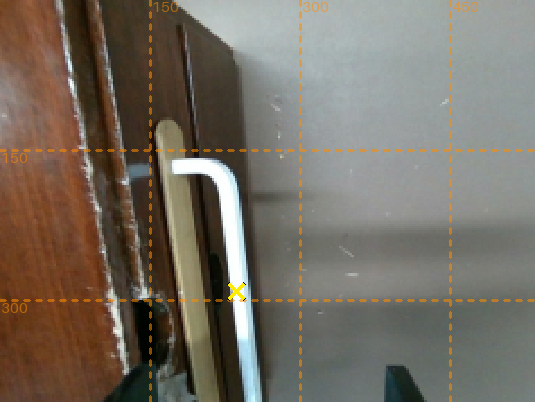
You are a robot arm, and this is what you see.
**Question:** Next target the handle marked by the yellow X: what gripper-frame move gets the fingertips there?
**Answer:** left by 19 mm, up by 28 mm and forward by 43 mm

